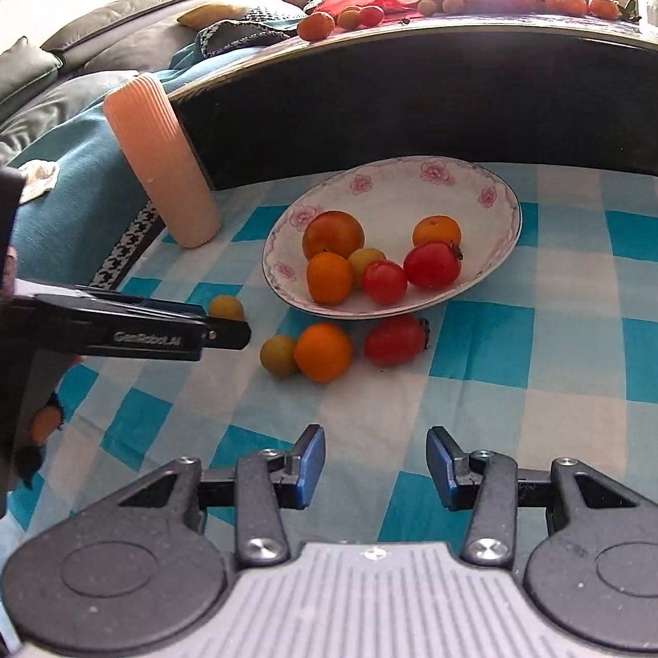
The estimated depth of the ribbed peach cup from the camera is 9.4 inches.
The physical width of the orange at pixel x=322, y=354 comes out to 1.3 inches.
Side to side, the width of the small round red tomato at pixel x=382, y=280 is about 1.1 inches.
